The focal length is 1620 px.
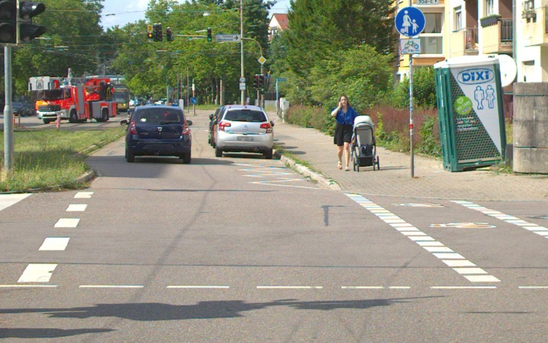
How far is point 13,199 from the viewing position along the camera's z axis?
961 inches

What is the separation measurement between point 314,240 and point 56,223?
3.70 meters

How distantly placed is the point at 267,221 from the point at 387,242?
3386 mm

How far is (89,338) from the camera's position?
33.4ft

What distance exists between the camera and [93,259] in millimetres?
15388

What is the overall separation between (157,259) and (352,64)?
61.0 meters

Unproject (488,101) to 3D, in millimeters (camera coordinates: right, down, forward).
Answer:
(4363, -1410, 32848)

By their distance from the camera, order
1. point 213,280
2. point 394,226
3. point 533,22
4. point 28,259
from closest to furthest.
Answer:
1. point 213,280
2. point 28,259
3. point 394,226
4. point 533,22

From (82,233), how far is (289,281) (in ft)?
17.0

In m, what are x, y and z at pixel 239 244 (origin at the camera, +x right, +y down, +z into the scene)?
(-0.37, 0.77, 17.13)

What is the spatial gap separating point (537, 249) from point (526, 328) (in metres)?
6.14

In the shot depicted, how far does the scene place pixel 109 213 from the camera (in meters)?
21.7

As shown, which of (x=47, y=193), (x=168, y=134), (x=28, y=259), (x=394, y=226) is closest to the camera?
(x=28, y=259)

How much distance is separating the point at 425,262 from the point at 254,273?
1.95 m

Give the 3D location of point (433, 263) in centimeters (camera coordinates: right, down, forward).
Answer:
(149, 85, 1509)

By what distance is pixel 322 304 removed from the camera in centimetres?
1192

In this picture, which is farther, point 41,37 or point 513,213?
point 41,37

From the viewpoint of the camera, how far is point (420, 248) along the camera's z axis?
16.7 m

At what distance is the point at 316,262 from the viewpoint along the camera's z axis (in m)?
15.1

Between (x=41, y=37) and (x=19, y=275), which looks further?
(x=41, y=37)

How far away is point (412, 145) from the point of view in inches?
1823

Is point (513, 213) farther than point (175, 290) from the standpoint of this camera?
Yes

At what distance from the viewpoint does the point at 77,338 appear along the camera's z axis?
33.3 feet
